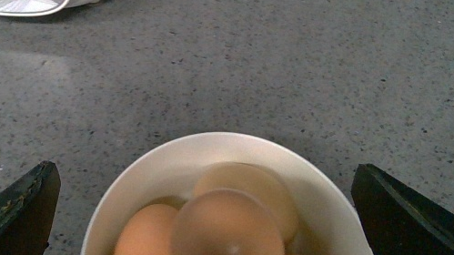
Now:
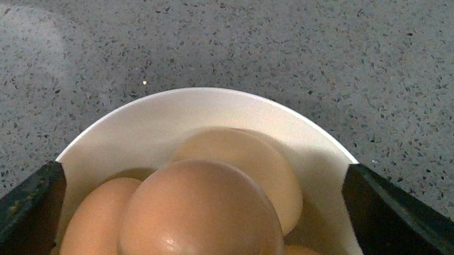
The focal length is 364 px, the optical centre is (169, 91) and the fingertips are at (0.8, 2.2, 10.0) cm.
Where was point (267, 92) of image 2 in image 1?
[267, 131]
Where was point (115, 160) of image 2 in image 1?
[150, 191]
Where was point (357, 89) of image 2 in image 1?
[341, 127]
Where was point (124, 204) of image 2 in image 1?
[162, 225]
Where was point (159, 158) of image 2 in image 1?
[184, 188]
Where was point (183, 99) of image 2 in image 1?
[203, 141]
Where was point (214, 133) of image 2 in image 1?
[228, 168]
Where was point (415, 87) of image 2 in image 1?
[388, 125]
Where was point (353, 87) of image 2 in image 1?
[337, 126]
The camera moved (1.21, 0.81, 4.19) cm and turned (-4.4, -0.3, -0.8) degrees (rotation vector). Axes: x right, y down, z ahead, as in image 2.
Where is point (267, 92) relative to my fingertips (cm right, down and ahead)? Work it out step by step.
In image 1: (267, 131)
Lens distortion: small
Corrected for the turn = (267, 131) rotated by (4.4, 0.3, 0.8) degrees = (268, 104)
Parallax in y = 104 - 92 = 12 px
Pixels from centre = 104 - 91 = 13 px
Depth = (focal length · move down - pixels from centre · move ahead) / parallax = (364 · 0.81 - 13 · 4.19) / 12 = (294.84 - 54.47) / 12 = 240.37 / 12 = 20.0 cm
Right of the camera = (x - centre x) · depth / focal length = (267 - 169) · 20.0 / 364 = 5.4 cm
Down from the camera = (y - centre y) · depth / focal length = (92 - 91) · 20.0 / 364 = 0.1 cm
Offset = (right, down, depth) - fingertips = (5.4, 0.1, 20.0) - (0.8, 2.2, 10.0) = (4.6, -2.1, 10.0) cm
Would closing now pinch that exact spot? no
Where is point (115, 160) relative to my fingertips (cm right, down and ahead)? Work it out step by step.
In image 1: (150, 191)
Lens distortion: small
Corrected for the turn = (150, 191) rotated by (4.4, 0.3, 0.8) degrees = (151, 161)
Parallax in x = 151 - 115 = 36 px
Pixels from centre = 151 - 169 = -18 px
Depth = (focal length · move right - pixels from centre · move ahead) / parallax = (364 · 1.21 - (-18) · 4.19) / 36 = (440.44 - (-75.42)) / 36 = 515.86 / 36 = 14.3 cm
Right of the camera = (x - centre x) · depth / focal length = (115 - 169) · 14.3 / 364 = -2.1 cm
Down from the camera = (y - centre y) · depth / focal length = (160 - 91) · 14.3 / 364 = 2.7 cm
Offset = (right, down, depth) - fingertips = (-2.1, 2.7, 14.3) - (0.8, 2.2, 10.0) = (-2.9, 0.5, 4.3) cm
Would closing now pinch that exact spot? no
